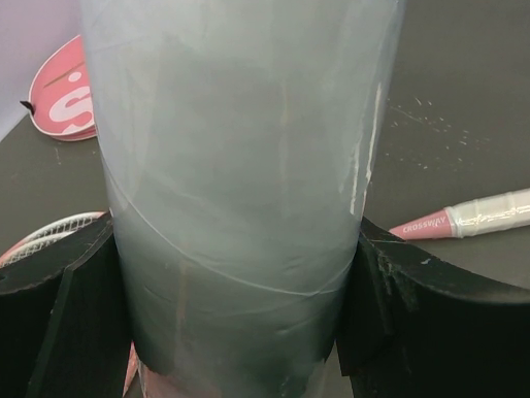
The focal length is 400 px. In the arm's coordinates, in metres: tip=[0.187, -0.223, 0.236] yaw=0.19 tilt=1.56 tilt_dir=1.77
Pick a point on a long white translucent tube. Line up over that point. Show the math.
Long white translucent tube: at (242, 23)
Going straight down, the gripper lands at: (335, 346)
Error right in the image ≈ 0.034 m, ignoring height (the point only appears left of the landing spot because of the viewpoint)
Error up in the image ≈ -0.024 m, ignoring height (the point only appears above the landing spot because of the viewpoint)
Image right, in the arm's axes = (cos(yaw), sin(yaw)) = (cos(0.19), sin(0.19)) = (0.982, 0.189)
Image up, in the arm's axes = (-sin(yaw), cos(yaw)) = (-0.189, 0.982)
Move = error right · image right + error up · image up = 0.034 · (0.982, 0.189) + (-0.024) · (-0.189, 0.982) = (0.038, -0.017) m
Goal = tip + move = (0.187, -0.223) + (0.038, -0.017) = (0.225, -0.240) m
Length of the move = √(0.038² + (-0.017)²) = 0.042 m
Lined up before moving (within 0.02 m)? 0.042 ≥ 0.02, so no
